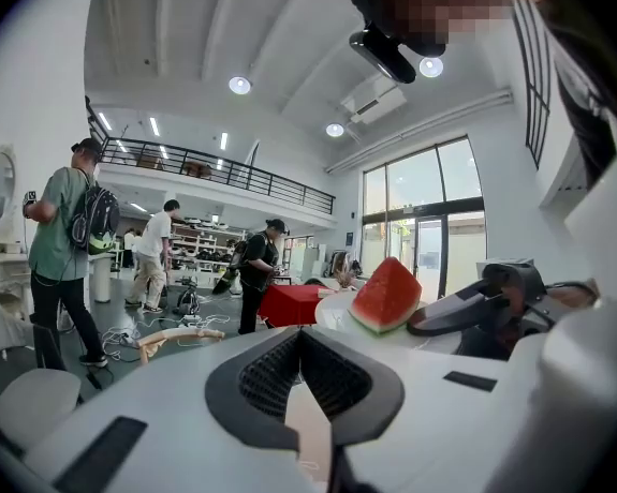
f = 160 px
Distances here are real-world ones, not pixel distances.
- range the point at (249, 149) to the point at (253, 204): 2.69 m
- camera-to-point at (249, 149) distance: 5.35 m
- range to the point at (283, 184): 5.05 m
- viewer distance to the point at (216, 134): 4.62 m
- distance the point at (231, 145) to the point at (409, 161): 6.11 m
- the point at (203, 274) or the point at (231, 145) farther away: the point at (231, 145)
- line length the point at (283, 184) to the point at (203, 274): 3.70 m
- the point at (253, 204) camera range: 4.42 m
